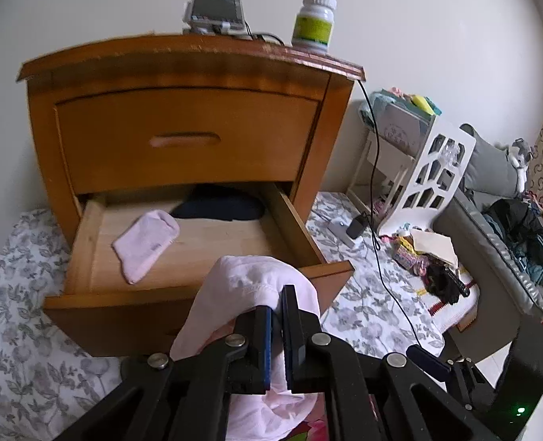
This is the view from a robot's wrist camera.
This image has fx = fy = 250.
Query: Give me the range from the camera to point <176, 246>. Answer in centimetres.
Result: 39.0 cm
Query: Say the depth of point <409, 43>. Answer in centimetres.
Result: 61.1 cm
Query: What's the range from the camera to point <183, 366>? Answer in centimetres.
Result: 6.7 cm
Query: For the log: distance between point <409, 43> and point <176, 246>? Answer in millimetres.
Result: 986 mm
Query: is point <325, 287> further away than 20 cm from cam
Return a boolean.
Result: true
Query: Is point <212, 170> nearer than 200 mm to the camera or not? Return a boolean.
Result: false
